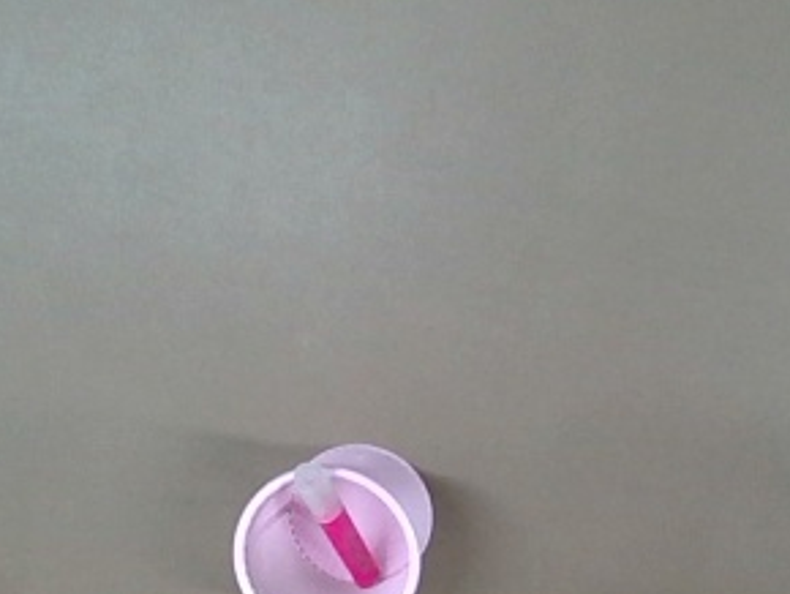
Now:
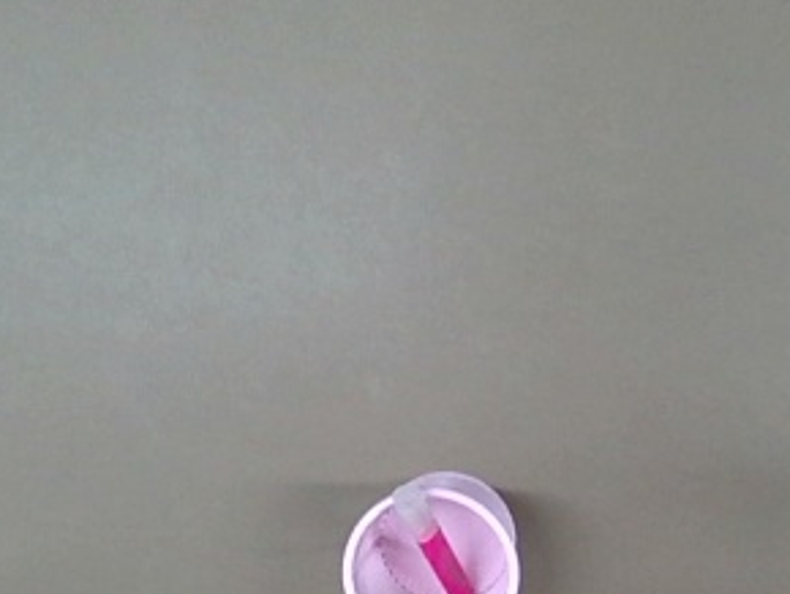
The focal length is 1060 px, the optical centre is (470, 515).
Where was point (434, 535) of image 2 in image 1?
[338, 516]
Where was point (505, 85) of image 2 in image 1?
[488, 40]
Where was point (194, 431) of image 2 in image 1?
[108, 362]
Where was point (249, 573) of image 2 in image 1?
[148, 520]
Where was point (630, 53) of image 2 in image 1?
[628, 25]
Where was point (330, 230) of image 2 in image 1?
[280, 168]
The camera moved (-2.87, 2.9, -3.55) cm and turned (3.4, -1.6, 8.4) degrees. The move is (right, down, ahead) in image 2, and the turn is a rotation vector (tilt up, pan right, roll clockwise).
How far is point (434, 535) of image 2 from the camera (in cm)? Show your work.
In image 1: (338, 516)
Lens distortion: small
With the camera's turn undone = (338, 516) rotated by (-3.4, 1.6, -8.4) degrees = (374, 596)
Parallax in y = 596 − 535 = 61 px
Pixels from centre = 596 − 515 = 81 px
Depth = (focal length × move down − pixels from centre × move ahead) / parallax = (1060 × 2.9 − 81 × (-3.55)) / 61 = (3074 − (-287.55)) / 61 = 3361.55 / 61 = 55.1 cm
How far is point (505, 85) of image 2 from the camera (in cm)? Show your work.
In image 1: (488, 40)
Lens distortion: small
With the camera's turn undone = (488, 40) rotated by (-3.4, 1.6, -8.4) degrees = (453, 114)
Parallax in x = 453 − 505 = -52 px
Pixels from centre = 453 − 470 = -17 px
Depth = (focal length × move right − pixels from centre × move ahead) / parallax = (1060 × (-2.87) − (-17) × (-3.55)) / (-52) = (-3042.2 − 60.35) / (-52) = -3102.55 / (-52) = 59.7 cm
